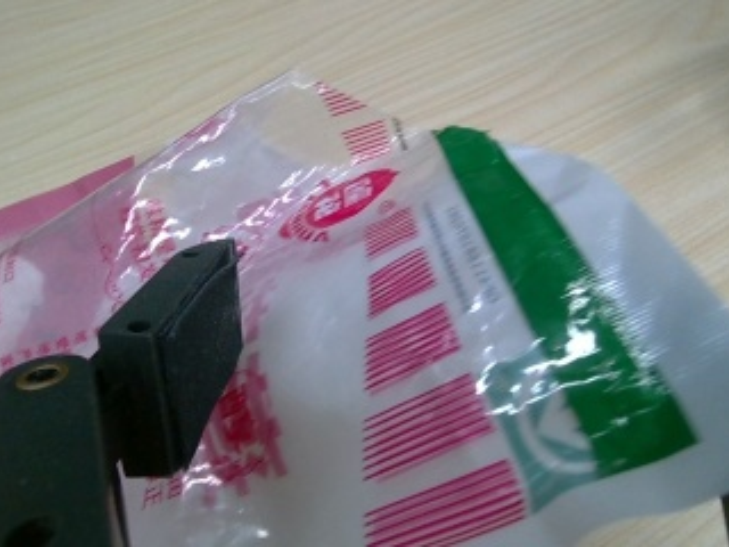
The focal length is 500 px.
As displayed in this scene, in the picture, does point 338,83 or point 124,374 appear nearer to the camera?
point 124,374

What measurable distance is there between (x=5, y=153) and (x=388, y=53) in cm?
20.3

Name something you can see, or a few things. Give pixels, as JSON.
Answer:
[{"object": "pouch", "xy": [433, 343]}]

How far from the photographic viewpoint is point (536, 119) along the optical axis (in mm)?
230

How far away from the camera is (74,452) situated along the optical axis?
56mm

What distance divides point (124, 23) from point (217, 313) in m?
0.310

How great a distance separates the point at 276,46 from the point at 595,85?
17.4 cm

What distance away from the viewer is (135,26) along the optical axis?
0.312 metres

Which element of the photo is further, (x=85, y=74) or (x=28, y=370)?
(x=85, y=74)

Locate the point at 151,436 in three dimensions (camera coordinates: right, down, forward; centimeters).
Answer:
(-3.1, 2.4, 7.2)

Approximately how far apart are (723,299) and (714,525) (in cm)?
7.9

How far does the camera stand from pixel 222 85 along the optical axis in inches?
10.49

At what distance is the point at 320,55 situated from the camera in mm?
276

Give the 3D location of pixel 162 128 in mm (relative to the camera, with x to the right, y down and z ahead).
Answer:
(-101, -73, 249)

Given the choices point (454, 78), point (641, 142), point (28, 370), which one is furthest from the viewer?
point (454, 78)

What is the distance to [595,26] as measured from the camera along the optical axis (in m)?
0.271

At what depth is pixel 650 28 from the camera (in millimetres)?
266

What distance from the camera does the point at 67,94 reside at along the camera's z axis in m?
0.274
